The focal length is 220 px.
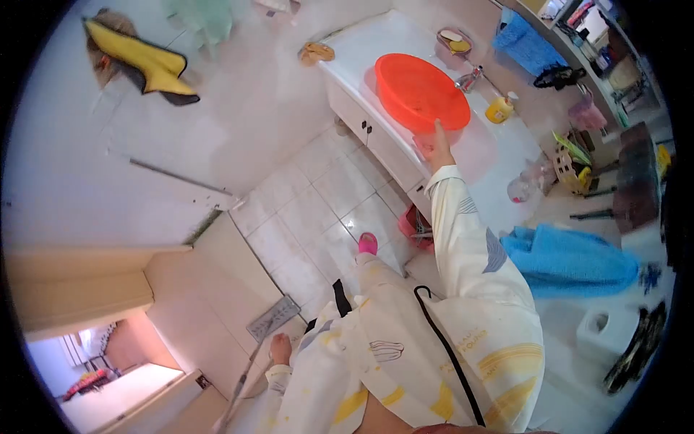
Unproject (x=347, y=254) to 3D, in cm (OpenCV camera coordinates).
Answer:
(2.8, 24.4, 135.8)

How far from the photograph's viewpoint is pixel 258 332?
4.163 ft

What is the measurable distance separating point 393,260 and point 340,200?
0.508m

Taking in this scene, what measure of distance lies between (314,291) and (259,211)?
25.24 inches

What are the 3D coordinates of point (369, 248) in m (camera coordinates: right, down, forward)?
(0.163, 0.209, 1.360)

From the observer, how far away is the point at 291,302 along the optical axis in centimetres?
129.5

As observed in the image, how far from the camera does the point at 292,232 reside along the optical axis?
1.407 m

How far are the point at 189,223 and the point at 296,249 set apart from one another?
0.792 metres

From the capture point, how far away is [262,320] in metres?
1.271

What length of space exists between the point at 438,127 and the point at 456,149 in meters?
0.373

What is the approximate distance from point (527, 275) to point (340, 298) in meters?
0.450

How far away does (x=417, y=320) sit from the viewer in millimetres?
264

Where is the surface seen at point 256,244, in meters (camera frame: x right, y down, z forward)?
(-0.587, 0.204, 1.428)

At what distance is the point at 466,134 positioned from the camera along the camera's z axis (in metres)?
0.752

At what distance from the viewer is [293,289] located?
1357mm

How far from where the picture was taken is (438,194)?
1.355 feet

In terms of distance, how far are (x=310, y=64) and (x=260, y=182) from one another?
3.047 feet

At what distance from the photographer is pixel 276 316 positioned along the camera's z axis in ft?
4.162
